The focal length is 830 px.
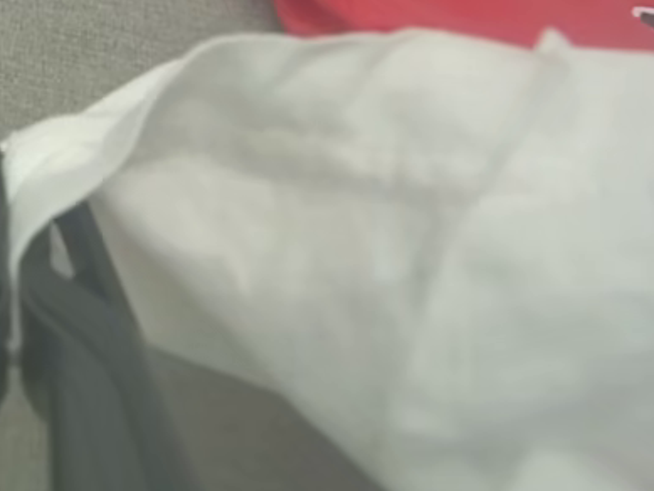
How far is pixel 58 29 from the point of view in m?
0.197

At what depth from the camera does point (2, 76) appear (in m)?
0.181

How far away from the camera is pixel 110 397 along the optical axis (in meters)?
0.069

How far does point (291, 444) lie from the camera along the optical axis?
0.174 metres

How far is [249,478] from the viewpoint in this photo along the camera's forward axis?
0.549 feet

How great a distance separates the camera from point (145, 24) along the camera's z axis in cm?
21.3
